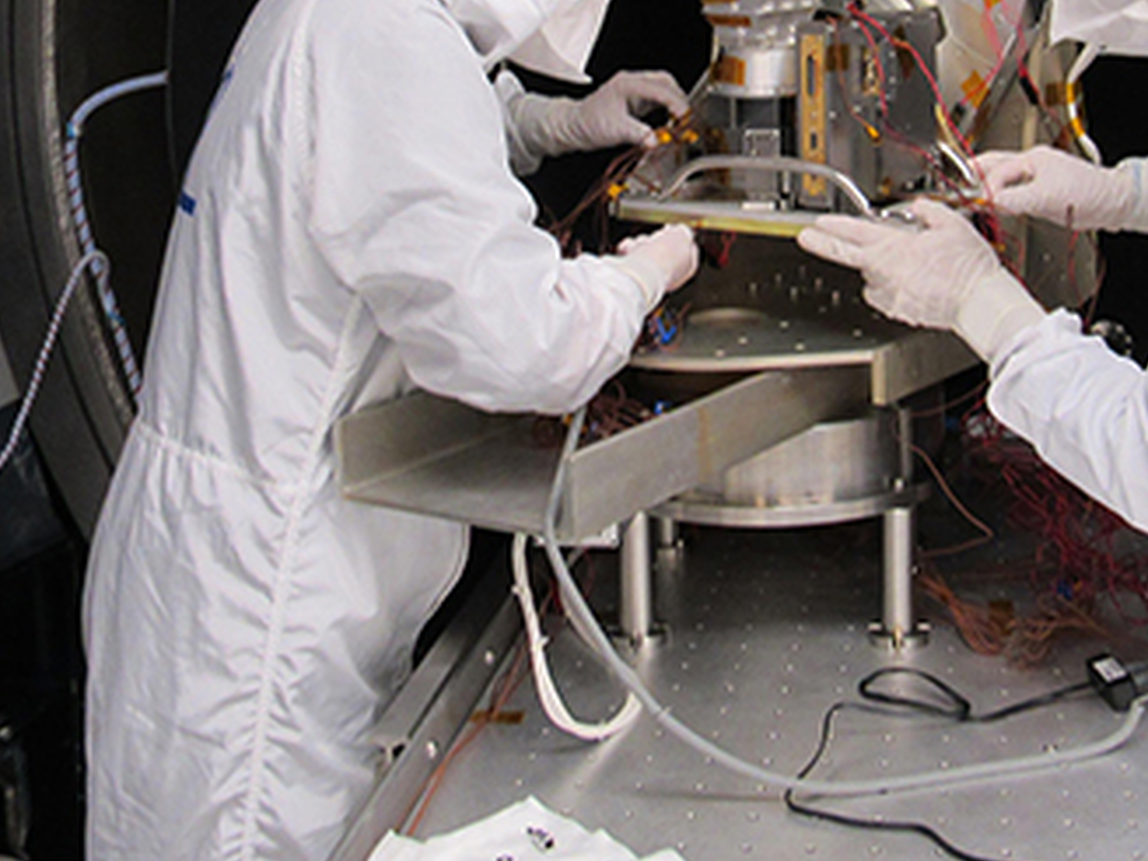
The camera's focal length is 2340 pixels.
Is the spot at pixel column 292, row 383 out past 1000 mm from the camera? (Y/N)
Y

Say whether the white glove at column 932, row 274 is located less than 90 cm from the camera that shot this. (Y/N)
N

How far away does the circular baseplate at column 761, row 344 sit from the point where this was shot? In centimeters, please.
210 cm

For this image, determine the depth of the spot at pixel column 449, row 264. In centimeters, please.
182 cm

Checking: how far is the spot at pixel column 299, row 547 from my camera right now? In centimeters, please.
190 cm

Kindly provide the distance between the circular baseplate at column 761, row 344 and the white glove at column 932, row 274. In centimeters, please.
21 cm

